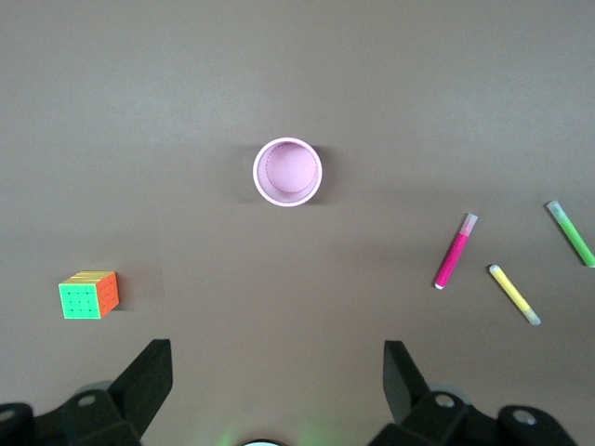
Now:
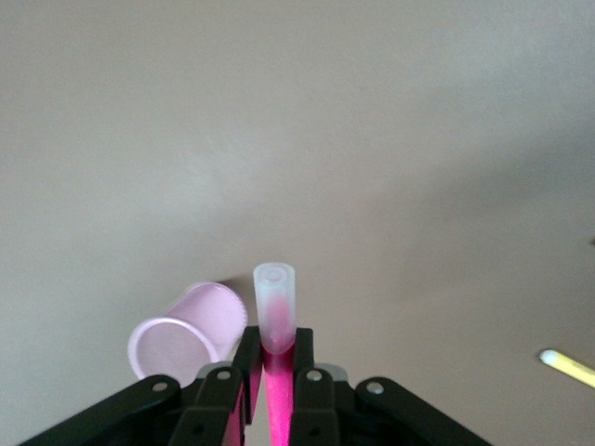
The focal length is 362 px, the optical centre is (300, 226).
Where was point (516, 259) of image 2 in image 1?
[501, 201]
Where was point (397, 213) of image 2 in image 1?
[448, 144]
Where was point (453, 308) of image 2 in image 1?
[453, 220]
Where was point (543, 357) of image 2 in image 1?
[490, 269]
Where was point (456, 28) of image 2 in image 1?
[530, 44]
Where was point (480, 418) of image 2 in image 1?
[436, 301]
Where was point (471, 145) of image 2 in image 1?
[508, 119]
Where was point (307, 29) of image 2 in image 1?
[449, 0]
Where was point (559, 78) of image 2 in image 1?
[568, 100]
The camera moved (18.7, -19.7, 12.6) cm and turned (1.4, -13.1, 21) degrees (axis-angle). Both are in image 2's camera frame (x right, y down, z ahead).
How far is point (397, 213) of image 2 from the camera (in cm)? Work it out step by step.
Match in image 1: (448, 144)
Lens distortion: small
Without the rotation = (448, 144) rotated by (-1.4, 13.1, -21) degrees = (508, 75)
Disparity in y = 75 - 213 = -138 px
Pixels from centre = 75 - 226 = -151 px
Depth = (focal length * move down - pixels from centre * move ahead) / disparity = (362 * (-19.7) - (-151) * 12.6) / (-138) = (-7131.4 - (-1902.6)) / (-138) = -5228.8 / (-138) = 37.9 cm
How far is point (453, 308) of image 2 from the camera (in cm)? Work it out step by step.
Match in image 1: (453, 220)
Lens distortion: small
Without the rotation = (453, 220) rotated by (-1.4, 13.1, -21) degrees = (548, 150)
Disparity in y = 150 - 308 = -158 px
Pixels from centre = 150 - 226 = -76 px
Depth = (focal length * move down - pixels from centre * move ahead) / disparity = (362 * (-19.7) - (-76) * 12.6) / (-158) = (-7131.4 - (-957.6)) / (-158) = -6173.8 / (-158) = 39.1 cm
